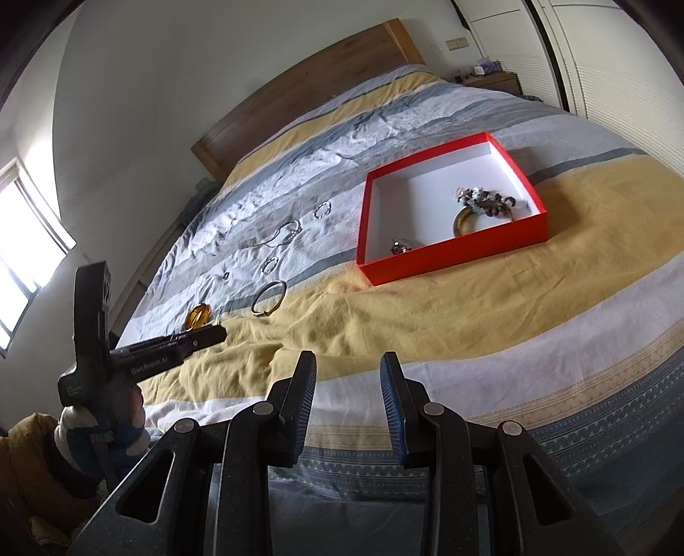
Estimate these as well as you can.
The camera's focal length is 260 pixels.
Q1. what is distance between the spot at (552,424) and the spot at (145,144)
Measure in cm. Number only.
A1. 270.2

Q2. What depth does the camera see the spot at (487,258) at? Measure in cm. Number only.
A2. 22.8

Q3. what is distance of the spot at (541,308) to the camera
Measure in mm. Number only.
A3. 168

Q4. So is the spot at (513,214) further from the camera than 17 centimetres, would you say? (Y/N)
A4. Y

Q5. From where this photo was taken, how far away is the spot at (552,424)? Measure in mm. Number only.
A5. 111

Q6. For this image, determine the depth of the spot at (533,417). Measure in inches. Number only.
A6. 4.8

